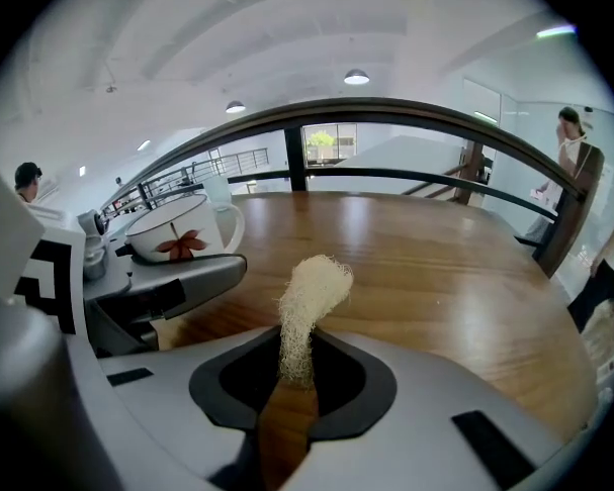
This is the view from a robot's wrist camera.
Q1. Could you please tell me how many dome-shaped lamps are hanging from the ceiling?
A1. There are two dome-shaped lamps hanging from the ceiling.

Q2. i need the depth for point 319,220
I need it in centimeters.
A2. 31.5 cm

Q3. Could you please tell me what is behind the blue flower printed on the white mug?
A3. The flower is actually red, on the mug's white surface.

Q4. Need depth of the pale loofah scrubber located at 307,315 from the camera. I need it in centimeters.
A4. 9.8 cm

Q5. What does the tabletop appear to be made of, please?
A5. The tabletop appears to be made of wood.

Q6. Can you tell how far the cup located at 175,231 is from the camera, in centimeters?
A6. 8.7 cm

